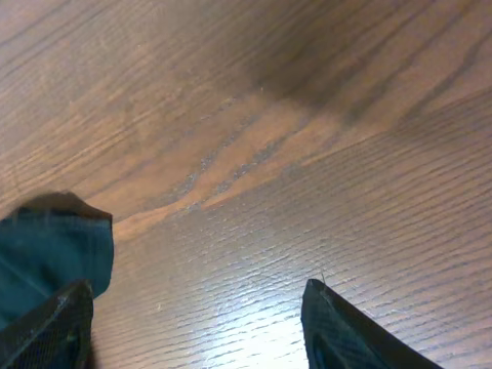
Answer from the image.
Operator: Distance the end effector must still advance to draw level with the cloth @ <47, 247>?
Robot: 0.171 meters
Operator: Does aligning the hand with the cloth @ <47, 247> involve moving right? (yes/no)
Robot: no
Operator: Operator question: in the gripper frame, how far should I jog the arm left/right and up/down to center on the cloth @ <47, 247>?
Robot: 0.135 meters to the left, 0.104 meters down
